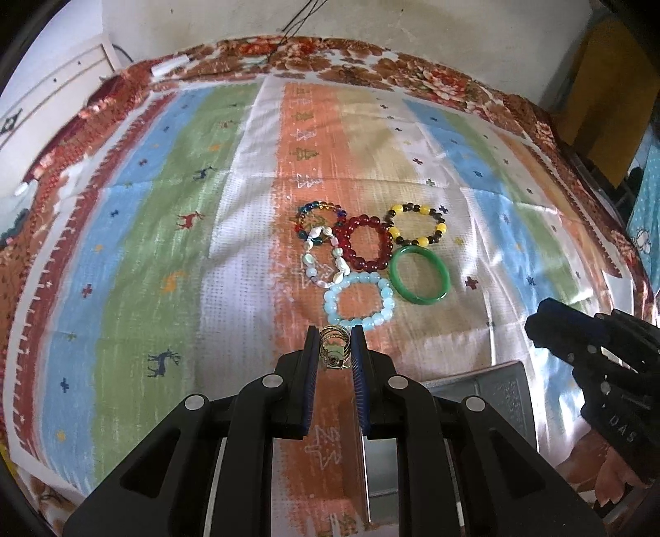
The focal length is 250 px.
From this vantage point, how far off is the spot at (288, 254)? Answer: 25.5 cm
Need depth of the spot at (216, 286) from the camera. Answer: 22.1 cm
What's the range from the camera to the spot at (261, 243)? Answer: 25.5 cm
